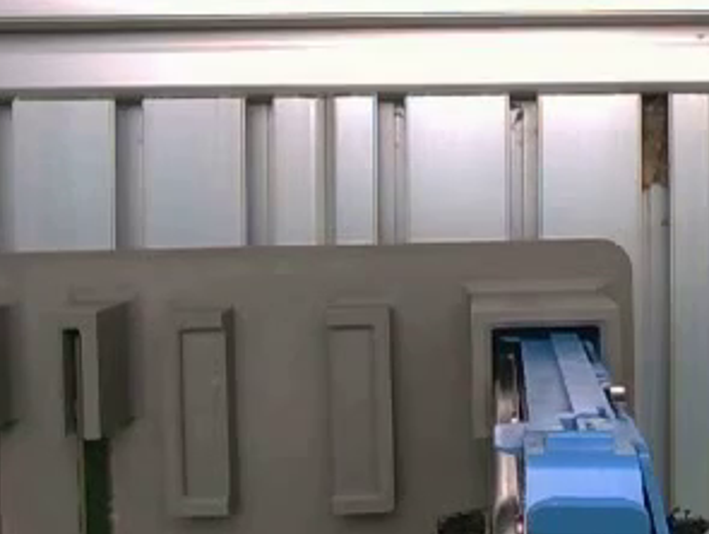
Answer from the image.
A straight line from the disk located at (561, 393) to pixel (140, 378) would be 15 cm long.
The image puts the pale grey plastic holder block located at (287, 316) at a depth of 29 cm.
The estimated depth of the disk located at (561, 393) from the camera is 18 cm.
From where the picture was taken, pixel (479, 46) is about 28 cm away.
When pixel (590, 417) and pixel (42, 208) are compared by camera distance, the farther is pixel (42, 208).
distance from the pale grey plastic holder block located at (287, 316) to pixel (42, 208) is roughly 8 cm
